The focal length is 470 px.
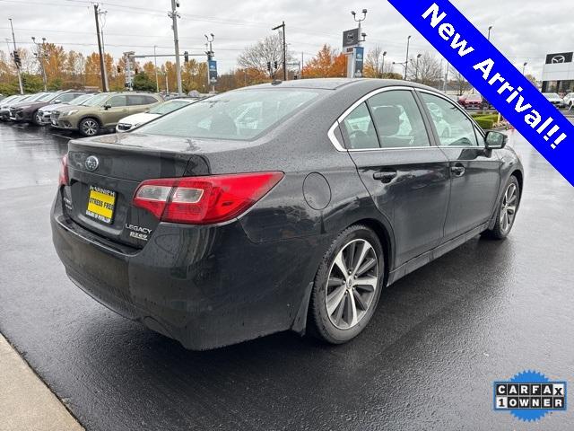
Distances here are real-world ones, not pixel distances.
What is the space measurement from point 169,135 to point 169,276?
3.78ft

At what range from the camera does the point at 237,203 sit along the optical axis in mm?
2301

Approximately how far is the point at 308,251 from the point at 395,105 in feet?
5.11

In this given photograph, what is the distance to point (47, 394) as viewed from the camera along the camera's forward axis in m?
2.56

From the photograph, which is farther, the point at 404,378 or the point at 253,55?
the point at 253,55

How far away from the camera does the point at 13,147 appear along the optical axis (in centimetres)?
1468

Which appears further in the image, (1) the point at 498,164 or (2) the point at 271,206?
(1) the point at 498,164

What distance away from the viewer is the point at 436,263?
458 cm

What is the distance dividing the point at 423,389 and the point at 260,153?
1599 millimetres

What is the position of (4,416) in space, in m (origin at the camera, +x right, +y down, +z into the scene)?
(-1.45, 1.03, 2.41)

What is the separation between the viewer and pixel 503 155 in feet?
16.1

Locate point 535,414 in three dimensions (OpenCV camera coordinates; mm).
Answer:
(1318, 1052, 2490)

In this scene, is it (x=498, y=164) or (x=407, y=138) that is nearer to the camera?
(x=407, y=138)

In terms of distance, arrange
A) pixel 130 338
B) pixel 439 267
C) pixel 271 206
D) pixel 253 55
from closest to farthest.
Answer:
pixel 271 206 < pixel 130 338 < pixel 439 267 < pixel 253 55

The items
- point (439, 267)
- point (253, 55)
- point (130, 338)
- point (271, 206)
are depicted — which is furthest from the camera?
point (253, 55)

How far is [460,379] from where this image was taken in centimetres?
273

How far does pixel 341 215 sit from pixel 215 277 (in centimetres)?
87

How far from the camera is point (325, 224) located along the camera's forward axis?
105 inches

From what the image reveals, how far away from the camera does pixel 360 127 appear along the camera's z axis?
3141 millimetres

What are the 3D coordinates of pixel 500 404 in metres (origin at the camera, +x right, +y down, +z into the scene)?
(1.15, 1.02, 2.54)

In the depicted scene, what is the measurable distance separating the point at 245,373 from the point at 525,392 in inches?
62.9

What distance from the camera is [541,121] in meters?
4.52

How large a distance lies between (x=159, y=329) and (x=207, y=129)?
1.31 m
